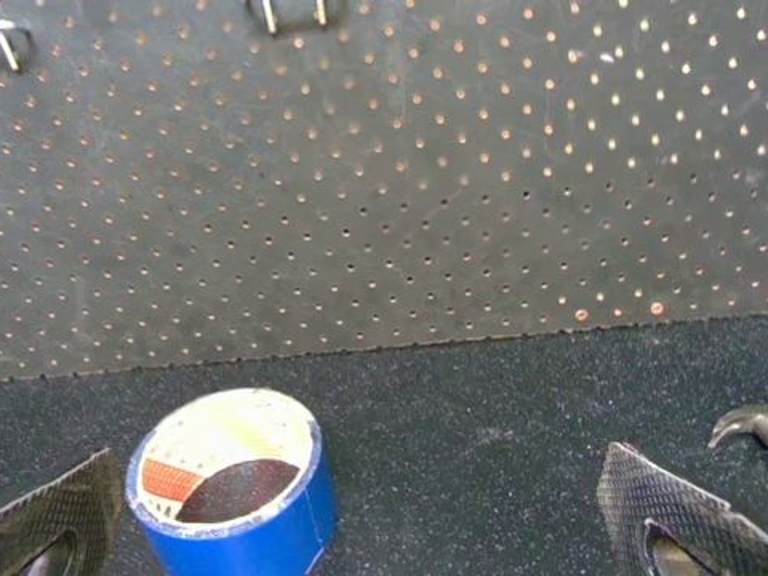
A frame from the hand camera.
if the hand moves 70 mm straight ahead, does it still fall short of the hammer yes
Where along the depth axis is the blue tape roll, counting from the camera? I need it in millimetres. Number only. 217
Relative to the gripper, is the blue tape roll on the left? yes
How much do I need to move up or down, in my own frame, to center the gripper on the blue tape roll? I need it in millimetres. down by 120
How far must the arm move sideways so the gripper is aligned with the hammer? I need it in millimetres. right by 205
